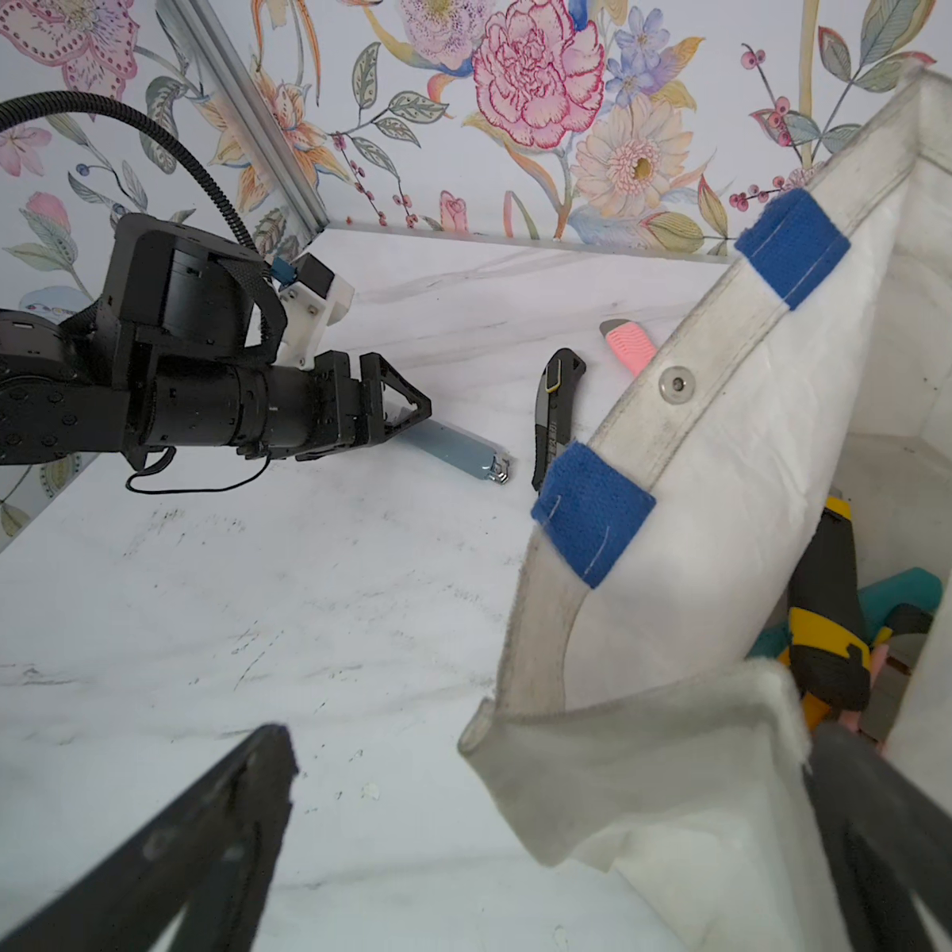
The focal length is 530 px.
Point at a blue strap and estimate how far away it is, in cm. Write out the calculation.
Pixel: (594, 507)
Edges: (543, 482), (627, 545)
Size in pixels = √((627 - 543)² + (545 - 482)²) = 105 px
Real size ≈ 3.5 cm
Depth = focal length · real size / size in pixels = 530 · 3.5 / 105 = 17.7 cm
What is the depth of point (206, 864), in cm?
7.5
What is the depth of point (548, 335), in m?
0.550
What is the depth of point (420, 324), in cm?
60.9
